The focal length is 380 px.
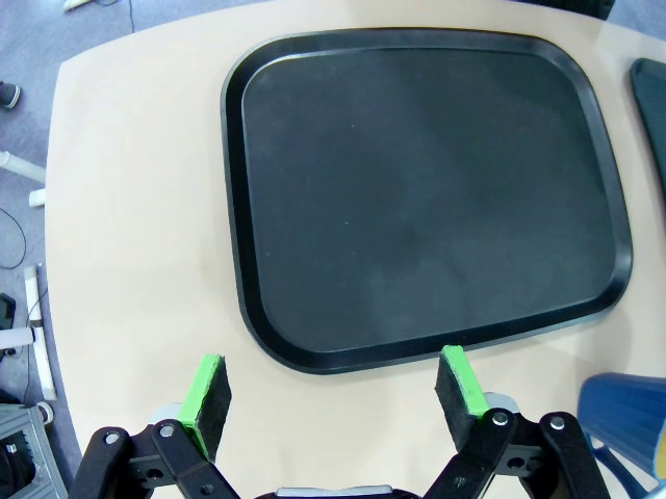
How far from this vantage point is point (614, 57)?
305 mm

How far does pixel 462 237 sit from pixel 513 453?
206 mm

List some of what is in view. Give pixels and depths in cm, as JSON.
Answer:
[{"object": "blue cup", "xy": [628, 420], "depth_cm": 20.0}]

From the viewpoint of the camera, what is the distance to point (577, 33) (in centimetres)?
30.4

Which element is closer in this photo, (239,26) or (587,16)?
(239,26)

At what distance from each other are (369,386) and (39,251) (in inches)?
54.37

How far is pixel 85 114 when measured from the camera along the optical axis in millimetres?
272

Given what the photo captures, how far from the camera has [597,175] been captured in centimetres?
28.6

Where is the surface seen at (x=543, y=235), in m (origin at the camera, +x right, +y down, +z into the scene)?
(0.174, -0.017, 0.278)

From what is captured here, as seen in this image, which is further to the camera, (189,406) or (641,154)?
(641,154)

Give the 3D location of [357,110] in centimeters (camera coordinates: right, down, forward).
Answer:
(1.9, -11.3, 27.9)

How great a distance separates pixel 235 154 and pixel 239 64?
7.6 cm

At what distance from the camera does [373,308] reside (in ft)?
0.878

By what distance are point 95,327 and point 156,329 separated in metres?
0.058

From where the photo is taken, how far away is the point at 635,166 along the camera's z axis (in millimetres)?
294

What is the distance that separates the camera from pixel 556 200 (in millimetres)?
281

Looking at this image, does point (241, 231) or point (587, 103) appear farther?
point (587, 103)

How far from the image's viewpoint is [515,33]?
28.4 cm
